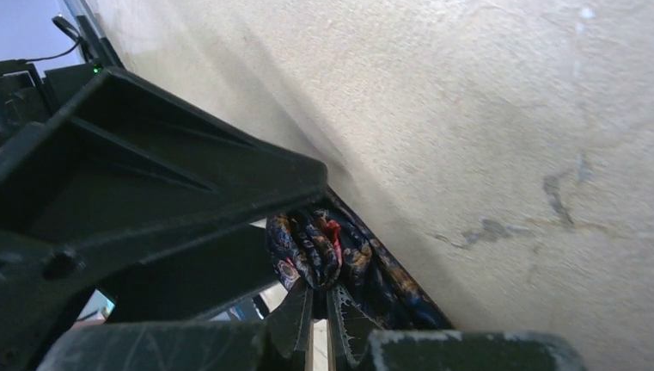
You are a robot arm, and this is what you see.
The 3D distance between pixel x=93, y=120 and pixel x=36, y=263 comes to 49 mm.
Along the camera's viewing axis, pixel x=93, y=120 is 117 mm out.
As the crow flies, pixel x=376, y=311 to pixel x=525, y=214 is 72 mm.
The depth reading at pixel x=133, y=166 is 117 mm.
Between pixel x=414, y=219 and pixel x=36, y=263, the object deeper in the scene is pixel x=414, y=219.
